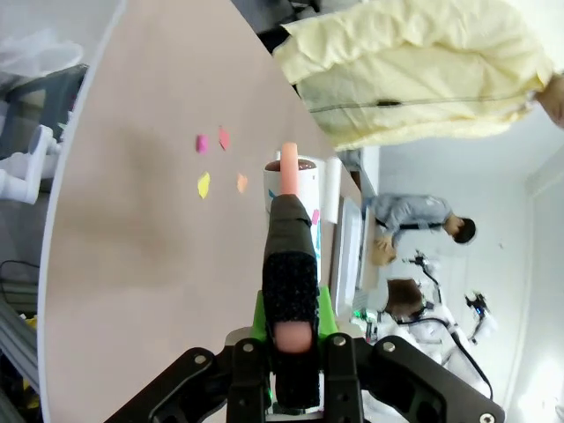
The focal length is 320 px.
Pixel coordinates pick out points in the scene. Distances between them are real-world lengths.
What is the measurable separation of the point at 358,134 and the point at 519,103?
0.468m

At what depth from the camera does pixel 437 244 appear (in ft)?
11.262

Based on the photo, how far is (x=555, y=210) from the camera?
7.798 feet

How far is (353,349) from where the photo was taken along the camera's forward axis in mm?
102

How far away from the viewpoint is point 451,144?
10.196 ft

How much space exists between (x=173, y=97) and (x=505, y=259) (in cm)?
386.6

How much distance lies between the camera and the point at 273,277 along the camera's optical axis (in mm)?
104

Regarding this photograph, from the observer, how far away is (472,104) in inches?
26.96

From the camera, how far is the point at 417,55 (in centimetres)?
65.6

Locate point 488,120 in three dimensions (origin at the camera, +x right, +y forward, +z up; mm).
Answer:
(540, 706, 291)

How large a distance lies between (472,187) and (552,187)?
1043 millimetres

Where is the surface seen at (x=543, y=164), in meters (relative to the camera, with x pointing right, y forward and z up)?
(2.797, 2.647, 0.700)

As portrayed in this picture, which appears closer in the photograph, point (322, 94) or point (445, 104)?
point (445, 104)

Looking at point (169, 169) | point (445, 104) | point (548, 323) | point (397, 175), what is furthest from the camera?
point (397, 175)

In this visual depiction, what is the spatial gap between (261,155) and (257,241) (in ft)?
0.421

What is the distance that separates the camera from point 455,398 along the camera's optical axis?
0.073 metres

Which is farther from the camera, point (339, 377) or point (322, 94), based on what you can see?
point (322, 94)

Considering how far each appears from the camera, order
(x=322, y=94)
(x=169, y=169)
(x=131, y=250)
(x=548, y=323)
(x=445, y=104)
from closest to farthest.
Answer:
(x=131, y=250) < (x=169, y=169) < (x=445, y=104) < (x=322, y=94) < (x=548, y=323)

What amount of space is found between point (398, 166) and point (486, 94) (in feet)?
10.769

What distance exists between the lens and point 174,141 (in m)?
0.294

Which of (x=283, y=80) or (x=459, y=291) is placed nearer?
(x=283, y=80)

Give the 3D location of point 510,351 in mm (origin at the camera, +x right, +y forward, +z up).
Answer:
(2566, 2848, -1420)

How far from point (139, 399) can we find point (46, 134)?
0.345 m
